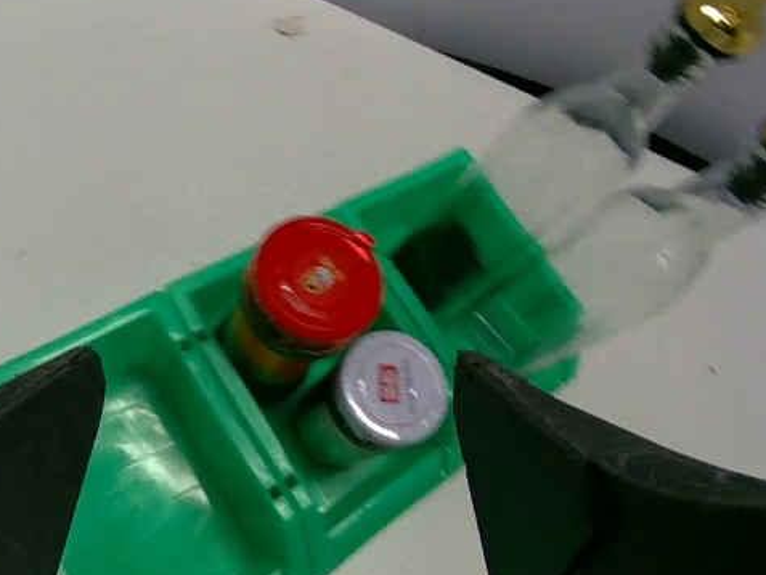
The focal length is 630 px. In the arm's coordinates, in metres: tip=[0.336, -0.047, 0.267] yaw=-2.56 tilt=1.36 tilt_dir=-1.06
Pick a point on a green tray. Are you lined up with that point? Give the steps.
Green tray: at (207, 522)
Going straight down, the gripper lands at: (155, 507)
Offset right in the picture ≈ 0.031 m
Offset up in the picture ≈ -0.007 m
Picture right, in the arm's axes = (cos(yaw), sin(yaw)) = (cos(-2.56), sin(-2.56)) = (-0.836, -0.549)
Picture up, in the arm's axes = (-sin(yaw), cos(yaw)) = (0.549, -0.836)
Move = offset right * picture right + offset up * picture up = 0.031 * (-0.836, -0.549) + (-0.007) * (0.549, -0.836) = (-0.030, -0.011) m
Target = tip + move = (0.336, -0.047) + (-0.030, -0.011) = (0.306, -0.058) m
Distance to move = sqrt((-0.030)^2 + (-0.011)^2) = 0.032 m
Lined up (within 0.02 m)? 0.032 >= 0.02, so no
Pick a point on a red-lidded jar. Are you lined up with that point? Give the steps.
Red-lidded jar: at (312, 285)
Going straight down, the gripper lands at: (155, 507)
Offset right in the picture ≈ 0.049 m
Offset up in the picture ≈ 0.085 m
Picture right, in the arm's axes = (cos(yaw), sin(yaw)) = (cos(-2.56), sin(-2.56)) = (-0.836, -0.549)
Picture up, in the arm's axes = (-sin(yaw), cos(yaw)) = (0.549, -0.836)
Move = offset right * picture right + offset up * picture up = 0.049 * (-0.836, -0.549) + 0.085 * (0.549, -0.836) = (0.006, -0.098) m
Target = tip + move = (0.336, -0.047) + (0.006, -0.098) = (0.342, -0.145) m
Distance to move = sqrt(0.006^2 + (-0.098)^2) = 0.098 m
Lined up (within 0.02 m)? 0.098 >= 0.02, so no
